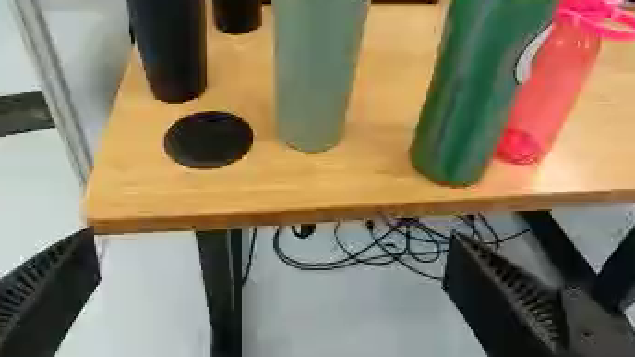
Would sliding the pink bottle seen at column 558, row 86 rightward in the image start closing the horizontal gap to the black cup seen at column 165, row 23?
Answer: no
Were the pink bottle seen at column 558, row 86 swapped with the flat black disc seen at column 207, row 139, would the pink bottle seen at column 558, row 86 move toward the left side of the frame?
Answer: yes
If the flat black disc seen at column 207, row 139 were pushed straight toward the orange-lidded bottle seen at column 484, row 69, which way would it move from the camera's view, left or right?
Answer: right
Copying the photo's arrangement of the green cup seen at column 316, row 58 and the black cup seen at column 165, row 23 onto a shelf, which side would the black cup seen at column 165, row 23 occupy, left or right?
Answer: left
